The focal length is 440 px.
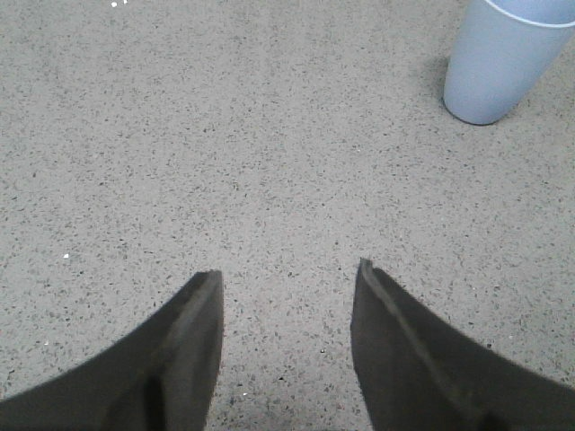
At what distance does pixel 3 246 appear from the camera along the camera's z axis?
0.939ft

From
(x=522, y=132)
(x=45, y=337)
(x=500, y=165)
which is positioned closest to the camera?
(x=45, y=337)

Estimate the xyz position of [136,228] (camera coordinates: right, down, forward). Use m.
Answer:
(-0.104, 0.022, 0.301)

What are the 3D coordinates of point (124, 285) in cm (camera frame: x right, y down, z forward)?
(-10.2, 5.6, 27.6)

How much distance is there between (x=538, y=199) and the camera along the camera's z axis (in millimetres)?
341

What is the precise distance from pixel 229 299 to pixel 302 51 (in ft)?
0.860

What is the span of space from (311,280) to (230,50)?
248 mm

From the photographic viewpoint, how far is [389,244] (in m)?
0.308

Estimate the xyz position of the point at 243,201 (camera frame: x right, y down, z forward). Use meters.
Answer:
(-0.033, 0.004, 0.321)

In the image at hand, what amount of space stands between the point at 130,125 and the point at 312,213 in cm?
16.5

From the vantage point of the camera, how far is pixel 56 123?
0.353m

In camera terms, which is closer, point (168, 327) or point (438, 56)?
point (168, 327)

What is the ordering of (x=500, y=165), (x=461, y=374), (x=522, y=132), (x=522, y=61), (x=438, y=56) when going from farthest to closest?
1. (x=438, y=56)
2. (x=522, y=132)
3. (x=500, y=165)
4. (x=522, y=61)
5. (x=461, y=374)

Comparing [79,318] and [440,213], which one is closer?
[79,318]

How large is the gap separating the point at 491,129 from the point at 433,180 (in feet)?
0.282

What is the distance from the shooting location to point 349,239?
0.308 m

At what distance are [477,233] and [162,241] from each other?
0.222 m

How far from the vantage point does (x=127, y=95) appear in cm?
37.7

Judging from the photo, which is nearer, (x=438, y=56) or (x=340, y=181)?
(x=340, y=181)

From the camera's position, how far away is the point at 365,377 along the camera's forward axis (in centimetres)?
10.5

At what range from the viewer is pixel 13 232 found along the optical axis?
293 millimetres

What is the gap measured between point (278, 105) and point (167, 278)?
7.10 inches

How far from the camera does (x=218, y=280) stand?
0.369 ft
